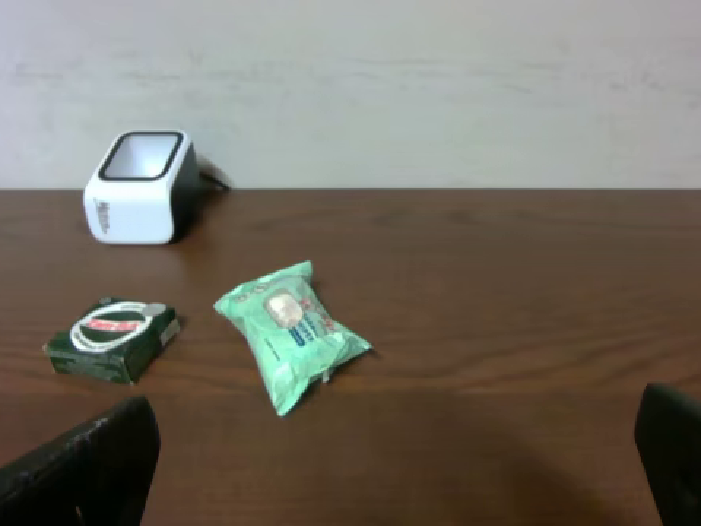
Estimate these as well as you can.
By my estimate, the surface at (625, 393) is 11.9 in from the camera.
The distance between the camera and the surface at (672, 278) comes out to 16.4 in.
Of the surface at (155, 265) and the surface at (659, 142), the more remote from the camera is the surface at (659, 142).
The distance separating the surface at (659, 142) and the surface at (672, 278) is roughly 9.2 in.
Along the camera's viewing axis, the surface at (649, 266) is 17.1 in out.
Relative to the camera, the surface at (536, 216) sits at a depth of 21.0 in.
The distance between the lens and the surface at (165, 303) is 16.3 in.
